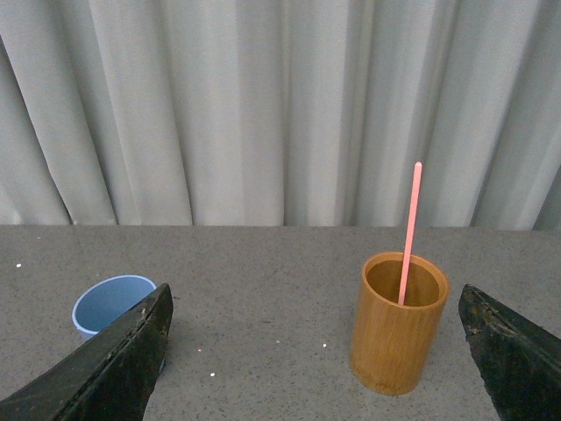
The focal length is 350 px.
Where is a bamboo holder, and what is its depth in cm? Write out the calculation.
Pixel: (392, 333)
Endpoints: (357, 310), (434, 335)
Apparent size = √((434 - 357)² + (335 - 310)²) = 81 px
Physical size ≈ 7.4 cm
Depth = focal length · physical size / apparent size = 350 · 7.4 / 81 = 32.0 cm
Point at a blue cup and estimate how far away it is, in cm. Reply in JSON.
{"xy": [100, 306], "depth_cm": 36.5}
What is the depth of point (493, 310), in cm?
8.6
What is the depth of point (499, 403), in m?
0.084
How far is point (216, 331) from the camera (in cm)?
43.9
